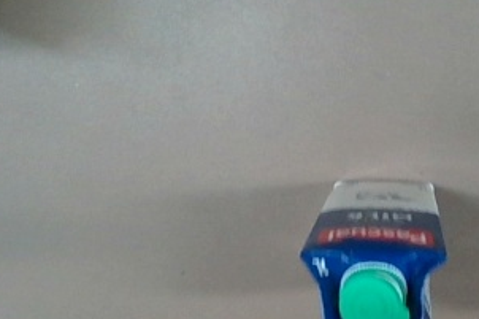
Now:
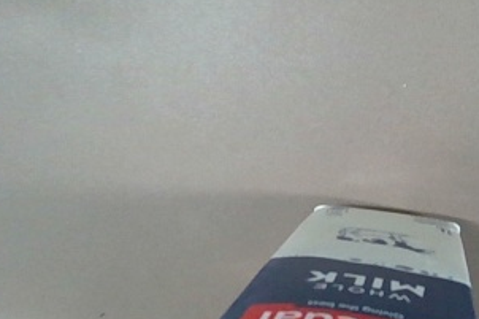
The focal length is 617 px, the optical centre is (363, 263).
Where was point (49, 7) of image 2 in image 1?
[120, 47]
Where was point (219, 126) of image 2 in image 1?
[255, 120]
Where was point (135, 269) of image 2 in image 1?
[204, 235]
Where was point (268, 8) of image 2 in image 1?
[282, 29]
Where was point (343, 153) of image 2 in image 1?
[349, 129]
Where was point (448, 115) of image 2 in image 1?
[423, 92]
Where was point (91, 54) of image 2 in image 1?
[154, 79]
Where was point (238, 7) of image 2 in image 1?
[260, 31]
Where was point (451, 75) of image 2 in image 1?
[422, 62]
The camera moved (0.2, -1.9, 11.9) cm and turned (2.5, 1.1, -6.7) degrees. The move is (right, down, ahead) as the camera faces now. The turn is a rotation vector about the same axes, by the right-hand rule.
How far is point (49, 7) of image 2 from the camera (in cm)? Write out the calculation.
Match in image 1: (120, 47)
Lens distortion: small
Without the rotation = (120, 47) rotated by (-2.5, -1.1, 6.7) degrees = (135, 48)
Disparity in x = 135 − 49 = 86 px
Pixels from centre = 135 − 363 = -228 px
Depth = (focal length × move right − pixels from centre × move ahead) ÷ disparity = (617 × 0.2 − (-228) × 11.9) ÷ 86 = (123.4 − (-2713.2)) ÷ 86 = 2836.6 ÷ 86 = 33.0 cm
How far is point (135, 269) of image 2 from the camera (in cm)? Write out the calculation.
Match in image 1: (204, 235)
Lens distortion: small
Without the rotation = (204, 235) rotated by (-2.5, -1.1, 6.7) degrees = (194, 243)
Disparity in x = 194 − 135 = 59 px
Pixels from centre = 194 − 363 = -169 px
Depth = (focal length × move right − pixels from centre × move ahead) ÷ disparity = (617 × 0.2 − (-169) × 11.9) ÷ 59 = (123.4 − (-2011.1)) ÷ 59 = 2134.5 ÷ 59 = 36.2 cm
